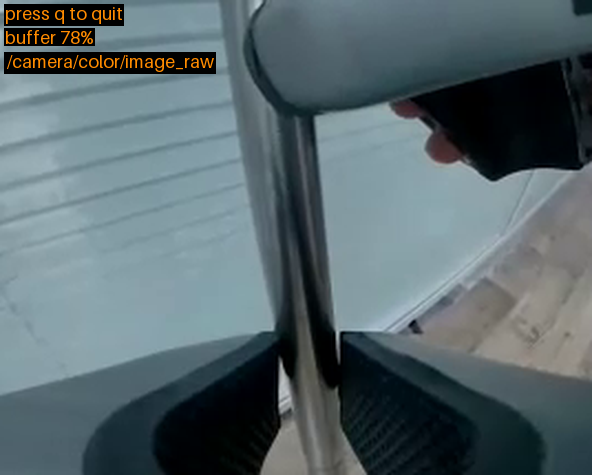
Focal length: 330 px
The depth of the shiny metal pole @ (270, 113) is 3 inches.
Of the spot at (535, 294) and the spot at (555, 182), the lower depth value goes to the spot at (535, 294).
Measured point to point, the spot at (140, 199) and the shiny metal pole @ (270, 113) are 7 inches apart.
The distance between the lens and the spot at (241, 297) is 13 inches.
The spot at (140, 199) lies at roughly 9 inches from the camera.
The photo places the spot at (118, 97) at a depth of 7 inches.
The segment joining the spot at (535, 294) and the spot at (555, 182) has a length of 22 inches.
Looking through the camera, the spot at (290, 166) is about 3 inches away.
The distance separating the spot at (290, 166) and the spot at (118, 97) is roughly 6 inches.
